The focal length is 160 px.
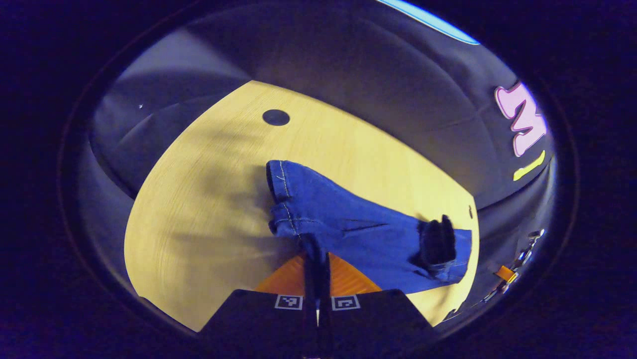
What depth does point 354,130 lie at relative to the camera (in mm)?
351

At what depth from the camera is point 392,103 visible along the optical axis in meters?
0.272

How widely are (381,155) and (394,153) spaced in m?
0.051

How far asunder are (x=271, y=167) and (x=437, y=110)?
1.146 feet

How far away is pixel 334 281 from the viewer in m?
0.088

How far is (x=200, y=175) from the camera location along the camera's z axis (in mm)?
192

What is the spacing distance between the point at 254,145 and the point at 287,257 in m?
0.204

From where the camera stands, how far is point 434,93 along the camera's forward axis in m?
0.199

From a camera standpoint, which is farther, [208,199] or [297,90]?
[297,90]

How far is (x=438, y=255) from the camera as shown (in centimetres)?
20.8

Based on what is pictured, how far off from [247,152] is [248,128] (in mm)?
65

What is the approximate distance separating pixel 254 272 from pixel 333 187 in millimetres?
171

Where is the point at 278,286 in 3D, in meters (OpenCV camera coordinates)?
(-0.026, 0.075, 0.079)

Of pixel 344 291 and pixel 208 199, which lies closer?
pixel 344 291

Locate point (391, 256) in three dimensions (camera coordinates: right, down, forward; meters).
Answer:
(0.120, 0.136, 0.215)

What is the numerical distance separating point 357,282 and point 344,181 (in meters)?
0.206

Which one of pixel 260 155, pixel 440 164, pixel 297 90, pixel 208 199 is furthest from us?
pixel 440 164

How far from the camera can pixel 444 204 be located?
1.192 ft

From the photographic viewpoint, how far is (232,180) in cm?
20.8

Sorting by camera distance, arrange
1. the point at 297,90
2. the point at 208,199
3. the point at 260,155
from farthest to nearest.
the point at 297,90 → the point at 260,155 → the point at 208,199

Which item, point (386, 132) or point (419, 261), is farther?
point (386, 132)

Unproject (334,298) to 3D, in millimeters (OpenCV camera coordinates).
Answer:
(9, 74, 66)

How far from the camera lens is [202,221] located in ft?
0.541
